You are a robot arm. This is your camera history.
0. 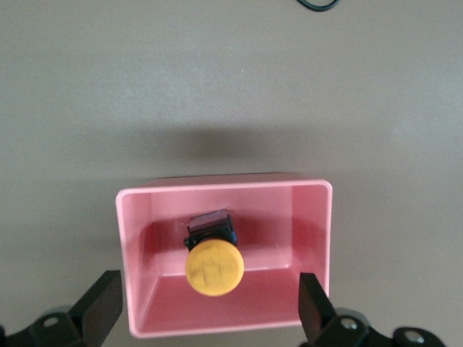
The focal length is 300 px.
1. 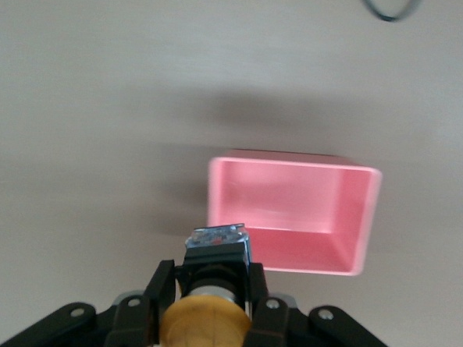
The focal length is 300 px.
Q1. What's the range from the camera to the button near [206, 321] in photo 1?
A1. Somewhere near 0.116 m.

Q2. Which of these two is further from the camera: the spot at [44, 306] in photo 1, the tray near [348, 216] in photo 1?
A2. That's the spot at [44, 306] in photo 1.

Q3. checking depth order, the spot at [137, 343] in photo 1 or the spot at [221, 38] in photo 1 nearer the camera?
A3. It looks like the spot at [137, 343] in photo 1 is nearer.

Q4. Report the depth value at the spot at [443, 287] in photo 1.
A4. I'd say 0.371 m.

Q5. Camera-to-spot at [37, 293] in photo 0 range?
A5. Its depth is about 0.275 m.

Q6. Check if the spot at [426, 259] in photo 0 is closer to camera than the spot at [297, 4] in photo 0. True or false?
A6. False

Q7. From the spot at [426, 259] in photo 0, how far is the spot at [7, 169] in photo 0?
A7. Just about 0.402 m.

